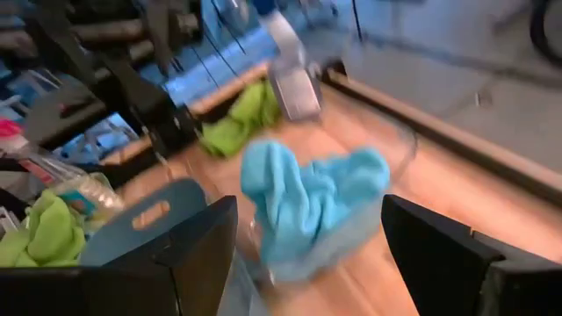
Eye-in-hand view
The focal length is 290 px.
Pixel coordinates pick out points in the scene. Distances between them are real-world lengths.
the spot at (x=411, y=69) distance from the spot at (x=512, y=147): 0.95m
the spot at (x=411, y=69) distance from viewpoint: 2.07m
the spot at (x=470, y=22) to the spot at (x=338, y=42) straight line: 1.10m
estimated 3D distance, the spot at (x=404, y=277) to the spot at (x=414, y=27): 2.88m
